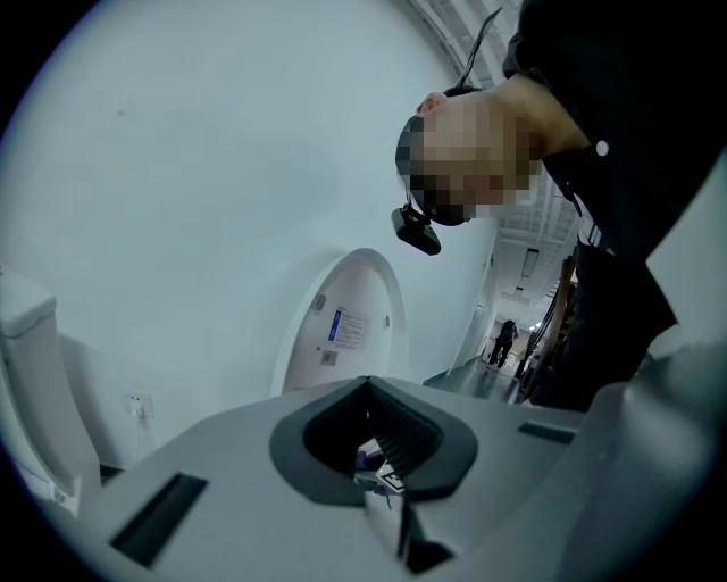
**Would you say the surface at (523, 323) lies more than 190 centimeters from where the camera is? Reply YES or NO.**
YES

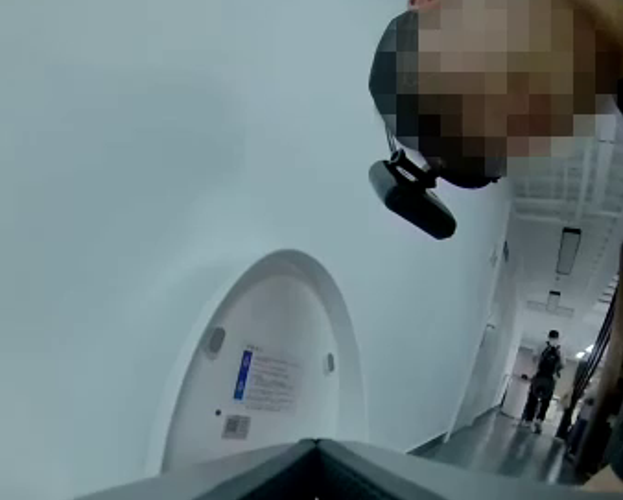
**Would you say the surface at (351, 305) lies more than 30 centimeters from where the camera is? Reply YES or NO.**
YES

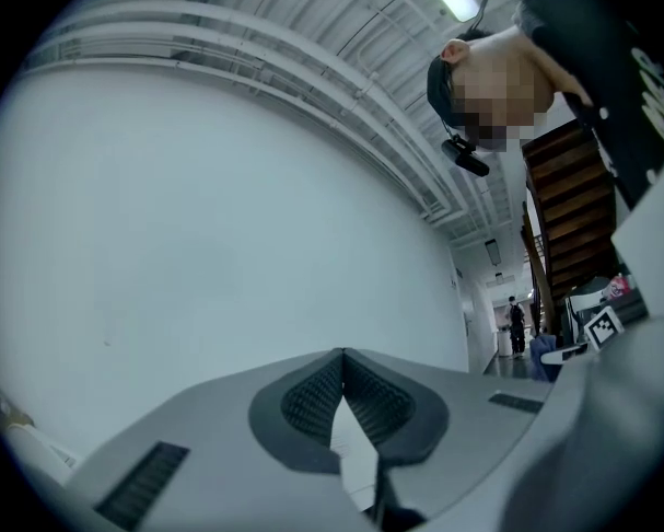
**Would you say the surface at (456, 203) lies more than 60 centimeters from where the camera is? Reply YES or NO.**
YES

